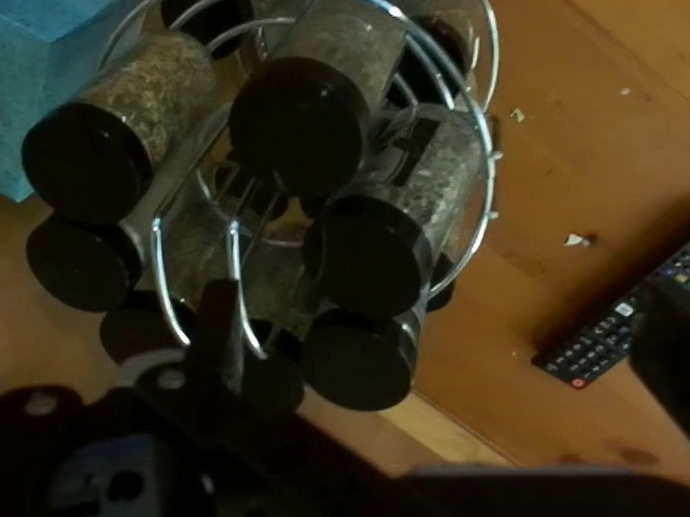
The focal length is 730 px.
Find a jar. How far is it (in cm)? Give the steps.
Location: (100, 144)
Endpoints: (91, 84), (158, 166)
Apparent span = sqrt((158 - 91)**2 + (166 - 84)**2) = 106 px
True span ~ 3.8 cm
Distance = focal length * true span / apparent span = 730 * 3.8 / 106 = 26.2 cm
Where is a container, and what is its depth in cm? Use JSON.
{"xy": [379, 232], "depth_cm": 23.9}
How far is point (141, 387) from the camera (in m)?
0.113
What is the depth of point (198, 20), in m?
0.312
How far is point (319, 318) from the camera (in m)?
0.274
